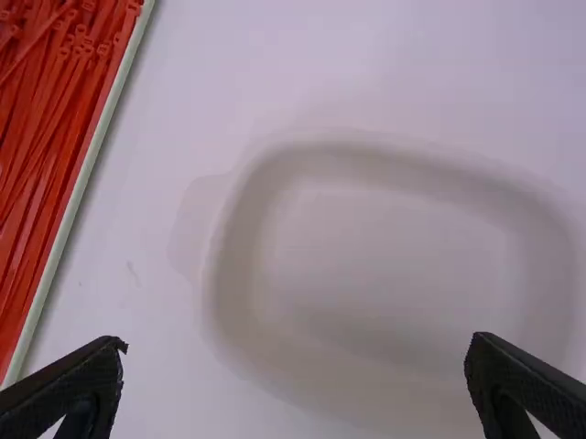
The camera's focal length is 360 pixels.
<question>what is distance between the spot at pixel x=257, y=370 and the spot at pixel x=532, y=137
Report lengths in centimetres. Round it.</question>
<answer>22</answer>
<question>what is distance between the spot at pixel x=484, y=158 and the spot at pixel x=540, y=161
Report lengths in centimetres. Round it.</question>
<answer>3</answer>
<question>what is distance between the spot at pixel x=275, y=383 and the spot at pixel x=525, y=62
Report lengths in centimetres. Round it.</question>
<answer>26</answer>
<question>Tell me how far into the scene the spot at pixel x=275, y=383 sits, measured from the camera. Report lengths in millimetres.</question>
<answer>220</answer>
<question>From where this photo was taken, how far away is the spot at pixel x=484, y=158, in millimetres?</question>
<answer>223</answer>
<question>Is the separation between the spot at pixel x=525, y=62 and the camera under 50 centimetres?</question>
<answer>Yes</answer>
